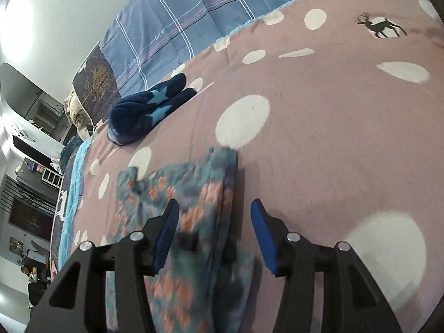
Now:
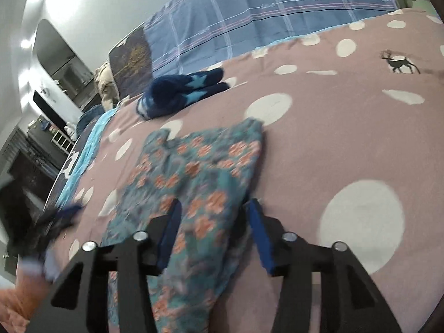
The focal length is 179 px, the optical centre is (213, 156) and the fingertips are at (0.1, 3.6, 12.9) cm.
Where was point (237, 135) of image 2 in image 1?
[206, 172]
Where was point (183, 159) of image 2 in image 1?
[156, 207]
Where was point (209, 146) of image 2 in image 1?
[173, 188]
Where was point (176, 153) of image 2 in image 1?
[147, 199]
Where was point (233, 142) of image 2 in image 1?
[202, 183]
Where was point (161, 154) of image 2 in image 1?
[133, 200]
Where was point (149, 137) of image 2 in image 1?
[119, 177]
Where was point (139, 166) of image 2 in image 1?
[117, 215]
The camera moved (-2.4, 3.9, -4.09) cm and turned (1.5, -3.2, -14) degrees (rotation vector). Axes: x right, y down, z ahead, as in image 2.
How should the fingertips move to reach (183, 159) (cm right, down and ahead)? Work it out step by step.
Match in image 1: (156, 207)
Lens distortion: small
Corrected for the turn = (156, 207) rotated by (-1.5, 3.2, 14) degrees = (155, 197)
Shift in y = 197 - 159 = 38 px
Pixels from centre = 197 - 156 = 41 px
Depth = (focal length * move down - pixels from centre * move ahead) / shift = (179 * 3.9 - 41 * (-4.09)) / 38 = (698.1 - (-167.69)) / 38 = 865.79 / 38 = 22.8 cm
Right of the camera = (x - centre x) * depth / focal length = (183 - 213) * 22.8 / 179 = -3.8 cm
Down from the camera = (y - centre y) * depth / focal length = (159 - 156) * 22.8 / 179 = 0.4 cm
From the fingertips = (right, down, depth) - fingertips = (-3.8, 0.4, 22.8) - (0.1, 3.6, 12.9) = (-3.9, -3.2, 9.9) cm
Would closing now pinch that exact spot? no
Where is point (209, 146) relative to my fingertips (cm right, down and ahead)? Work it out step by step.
Match in image 1: (173, 188)
Lens distortion: small
Corrected for the turn = (173, 188) rotated by (-1.5, 3.2, 14) degrees = (176, 183)
Shift in y = 183 - 146 = 37 px
Pixels from centre = 183 - 156 = 27 px
Depth = (focal length * move down - pixels from centre * move ahead) / shift = (179 * 3.9 - 27 * (-4.09)) / 37 = (698.1 - (-110.43)) / 37 = 808.53 / 37 = 21.9 cm
Right of the camera = (x - centre x) * depth / focal length = (209 - 213) * 21.9 / 179 = -0.5 cm
Down from the camera = (y - centre y) * depth / focal length = (146 - 156) * 21.9 / 179 = -1.2 cm
From the fingertips = (right, down, depth) - fingertips = (-0.5, -1.2, 21.9) - (0.1, 3.6, 12.9) = (-0.6, -4.8, 9.0) cm
Would closing now pinch that exact spot? no
